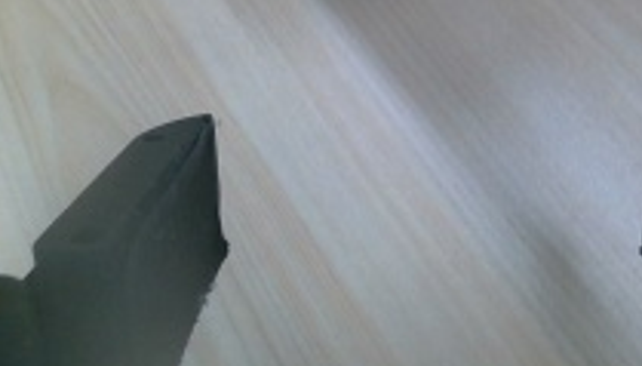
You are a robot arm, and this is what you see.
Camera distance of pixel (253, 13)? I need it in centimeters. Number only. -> 18.3
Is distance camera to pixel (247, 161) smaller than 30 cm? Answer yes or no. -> Yes.
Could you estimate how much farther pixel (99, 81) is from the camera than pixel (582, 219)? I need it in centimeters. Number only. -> 3.6
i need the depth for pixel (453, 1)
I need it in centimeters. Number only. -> 17.0
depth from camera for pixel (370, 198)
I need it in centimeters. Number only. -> 16.6
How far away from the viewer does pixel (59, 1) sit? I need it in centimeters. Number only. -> 19.8
